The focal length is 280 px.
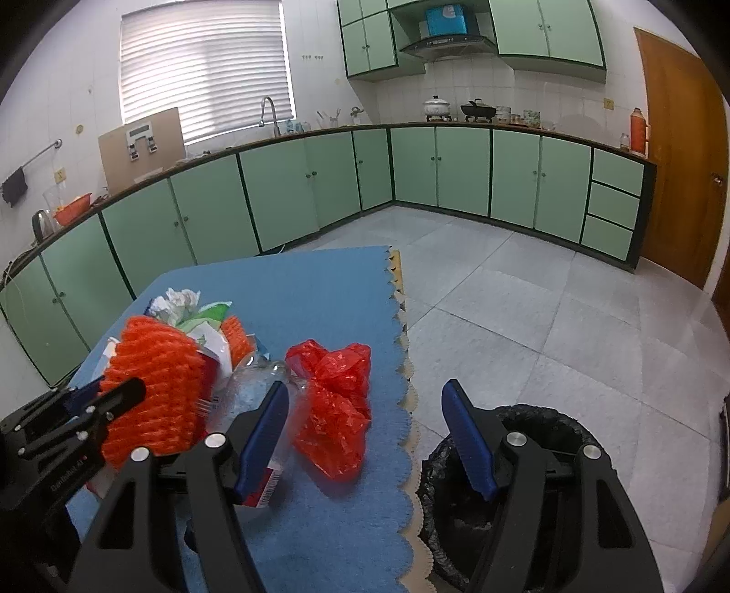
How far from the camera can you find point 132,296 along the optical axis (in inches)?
46.40

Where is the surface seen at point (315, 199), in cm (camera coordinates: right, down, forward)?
(-35.8, -79.0, 184.8)

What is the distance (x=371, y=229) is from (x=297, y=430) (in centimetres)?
199.2

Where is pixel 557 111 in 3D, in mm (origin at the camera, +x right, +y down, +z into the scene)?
(1524, -1586, 1401)

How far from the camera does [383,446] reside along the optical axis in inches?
7.78

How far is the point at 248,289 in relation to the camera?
423 millimetres

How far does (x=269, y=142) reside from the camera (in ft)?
4.730

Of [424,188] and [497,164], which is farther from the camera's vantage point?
[424,188]

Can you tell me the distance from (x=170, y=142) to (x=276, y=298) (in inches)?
64.65

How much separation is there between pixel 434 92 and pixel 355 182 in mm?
1314

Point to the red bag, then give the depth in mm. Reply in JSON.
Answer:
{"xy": [335, 410], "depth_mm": 186}

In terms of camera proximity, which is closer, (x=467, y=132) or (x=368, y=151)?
(x=467, y=132)

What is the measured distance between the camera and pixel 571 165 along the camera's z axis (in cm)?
124.0

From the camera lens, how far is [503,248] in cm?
159.6

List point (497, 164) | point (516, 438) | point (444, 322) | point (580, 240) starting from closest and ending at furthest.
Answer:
point (516, 438), point (444, 322), point (580, 240), point (497, 164)

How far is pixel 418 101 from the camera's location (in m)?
2.201

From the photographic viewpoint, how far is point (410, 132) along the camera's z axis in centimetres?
195.5

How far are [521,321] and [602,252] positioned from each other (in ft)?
3.566
